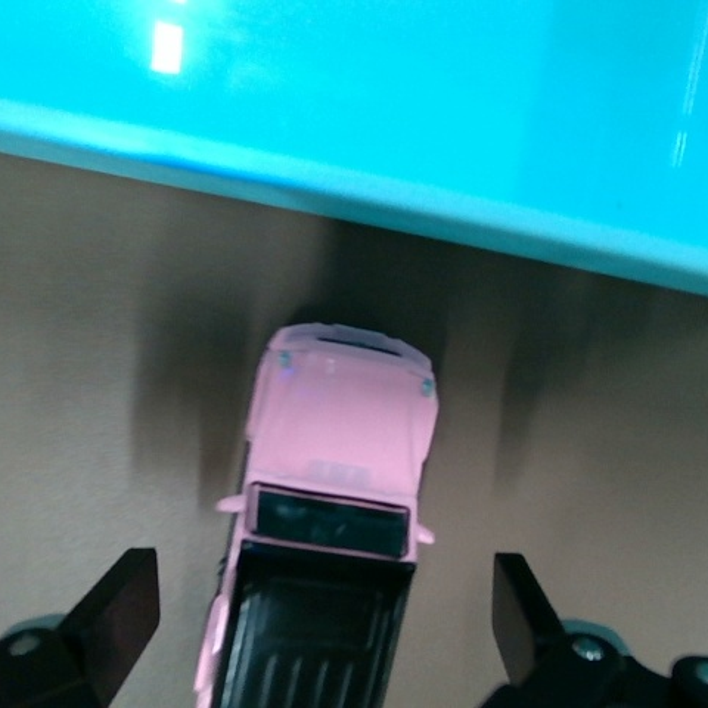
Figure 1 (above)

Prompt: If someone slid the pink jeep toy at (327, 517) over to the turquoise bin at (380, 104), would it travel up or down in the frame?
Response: up

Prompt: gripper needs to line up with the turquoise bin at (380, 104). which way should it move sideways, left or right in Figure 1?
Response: right

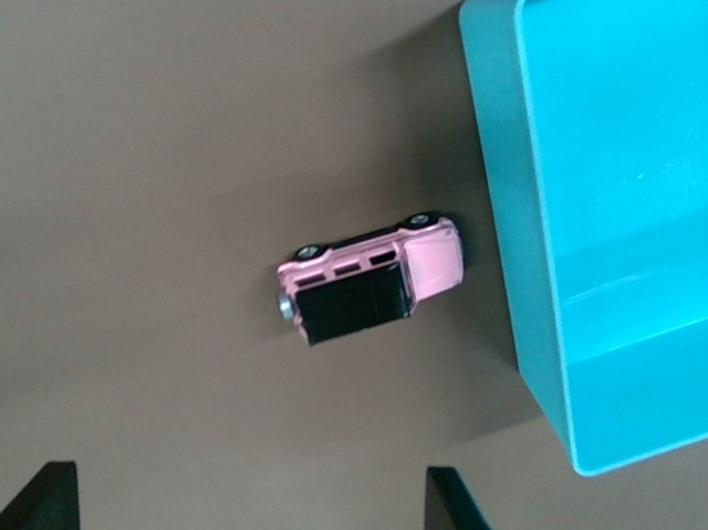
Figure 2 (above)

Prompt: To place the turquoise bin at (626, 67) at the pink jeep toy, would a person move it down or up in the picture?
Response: down

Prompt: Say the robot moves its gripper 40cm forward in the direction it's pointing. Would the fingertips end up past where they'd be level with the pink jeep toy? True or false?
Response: true

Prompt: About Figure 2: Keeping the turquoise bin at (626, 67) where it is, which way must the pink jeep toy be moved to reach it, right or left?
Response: right

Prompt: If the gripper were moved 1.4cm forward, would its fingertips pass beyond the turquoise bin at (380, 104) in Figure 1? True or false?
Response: false

